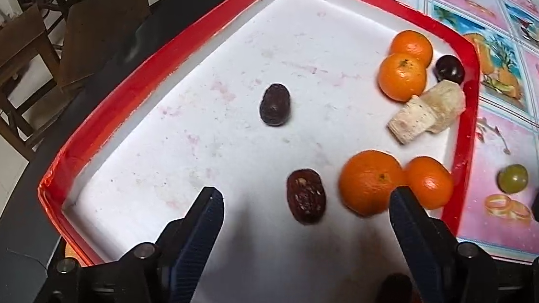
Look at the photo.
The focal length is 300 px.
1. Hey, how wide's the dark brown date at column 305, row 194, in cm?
2.0 centimeters.
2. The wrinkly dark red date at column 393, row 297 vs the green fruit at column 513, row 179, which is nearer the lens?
The wrinkly dark red date.
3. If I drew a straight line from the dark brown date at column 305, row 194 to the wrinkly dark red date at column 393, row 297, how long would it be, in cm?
7.3 centimeters.
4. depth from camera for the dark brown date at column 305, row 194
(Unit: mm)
148 millimeters.
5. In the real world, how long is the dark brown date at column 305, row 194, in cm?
2.9 centimeters.
